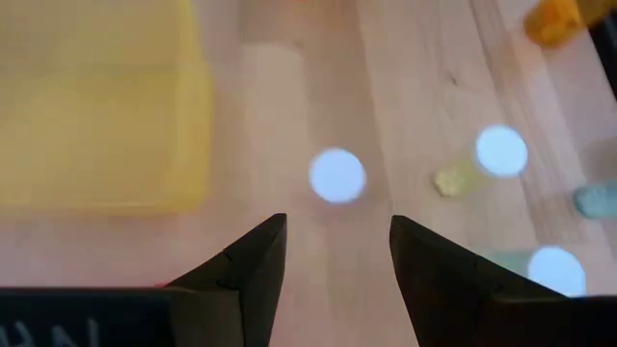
Which lateral direction should the white cap at pixel (499, 143) be displaced in so that it is horizontally centred in the frame, the camera remaining stationary?
left
In the camera view, which horizontal direction from the yellow bin at pixel (106, 93) is the gripper in?
right
Approaching the yellow bin at pixel (106, 93): gripper down or up in the image?
up
